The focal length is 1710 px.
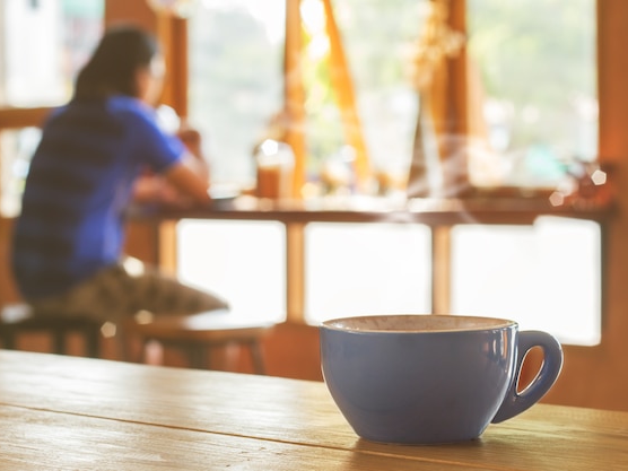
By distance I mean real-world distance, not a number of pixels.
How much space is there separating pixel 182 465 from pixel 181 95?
20.1 ft

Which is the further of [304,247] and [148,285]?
[304,247]

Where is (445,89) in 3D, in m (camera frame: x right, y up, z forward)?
(0.46, 0.51, 5.92)

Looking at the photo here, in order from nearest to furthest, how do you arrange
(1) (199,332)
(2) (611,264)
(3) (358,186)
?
(1) (199,332) → (2) (611,264) → (3) (358,186)

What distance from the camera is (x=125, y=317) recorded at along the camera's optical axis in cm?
465

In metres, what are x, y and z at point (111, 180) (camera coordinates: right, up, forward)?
(-0.56, 0.15, 4.74)

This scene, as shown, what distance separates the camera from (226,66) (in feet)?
22.8

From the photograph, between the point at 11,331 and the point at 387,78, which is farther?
the point at 387,78

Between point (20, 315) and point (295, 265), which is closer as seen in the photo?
point (20, 315)

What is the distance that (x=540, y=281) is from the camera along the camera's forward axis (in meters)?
5.56

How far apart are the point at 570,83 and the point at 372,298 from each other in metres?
1.21

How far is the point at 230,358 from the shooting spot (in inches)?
265

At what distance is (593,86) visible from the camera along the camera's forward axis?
5.40m

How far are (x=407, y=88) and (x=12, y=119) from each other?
2.44 m

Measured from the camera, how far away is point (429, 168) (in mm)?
5922

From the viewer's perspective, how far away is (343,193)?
6218mm

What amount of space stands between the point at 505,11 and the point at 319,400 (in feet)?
14.4

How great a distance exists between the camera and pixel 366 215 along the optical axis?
17.6 ft

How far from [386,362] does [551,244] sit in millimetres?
4501

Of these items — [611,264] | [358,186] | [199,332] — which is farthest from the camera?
[358,186]

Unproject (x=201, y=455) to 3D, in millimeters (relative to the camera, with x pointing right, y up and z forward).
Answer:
(-70, -138, 1069)

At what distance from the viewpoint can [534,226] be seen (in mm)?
5159

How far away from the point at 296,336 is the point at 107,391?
503 centimetres
